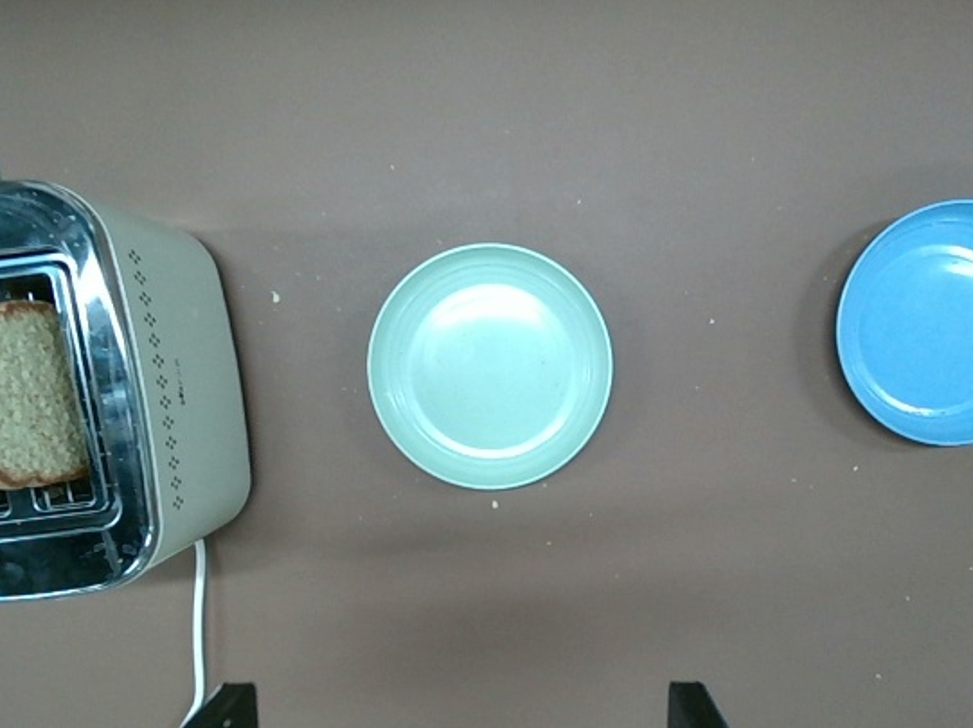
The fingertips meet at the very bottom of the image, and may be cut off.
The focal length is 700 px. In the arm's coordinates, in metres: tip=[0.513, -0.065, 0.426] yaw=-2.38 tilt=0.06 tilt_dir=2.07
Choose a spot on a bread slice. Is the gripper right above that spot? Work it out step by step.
Bread slice: pixel (2, 372)
Spot straight below the gripper: (505, 434)
Error right in the picture: about -0.275 m
Error up in the picture: about 0.071 m
Picture right, in the arm's axes = (cos(yaw), sin(yaw)) = (cos(-2.38), sin(-2.38)) = (-0.724, -0.690)
Picture up, in the arm's axes = (-sin(yaw), cos(yaw)) = (0.690, -0.724)
Move = error right * picture right + error up * picture up = -0.275 * (-0.724, -0.690) + 0.071 * (0.690, -0.724) = (0.248, 0.138) m
New position = tip + move = (0.513, -0.065) + (0.248, 0.138) = (0.761, 0.073) m
Length of the move = sqrt(0.248^2 + 0.138^2) = 0.284 m
Lined up (within 0.02 m)? 0.284 >= 0.02, so no
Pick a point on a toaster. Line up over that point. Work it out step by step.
Toaster: pixel (130, 283)
Spot straight below the gripper: (505, 434)
Error right in the picture: about -0.225 m
Error up in the picture: about 0.122 m
Picture right, in the arm's axes = (cos(yaw), sin(yaw)) = (cos(-2.38), sin(-2.38)) = (-0.724, -0.690)
Picture up, in the arm's axes = (-sin(yaw), cos(yaw)) = (0.690, -0.724)
Move = error right * picture right + error up * picture up = -0.225 * (-0.724, -0.690) + 0.122 * (0.690, -0.724) = (0.247, 0.067) m
New position = tip + move = (0.513, -0.065) + (0.247, 0.067) = (0.760, 0.002) m
Length of the move = sqrt(0.247^2 + 0.067^2) = 0.256 m
Lined up before moving (within 0.02 m)? 0.256 >= 0.02, so no
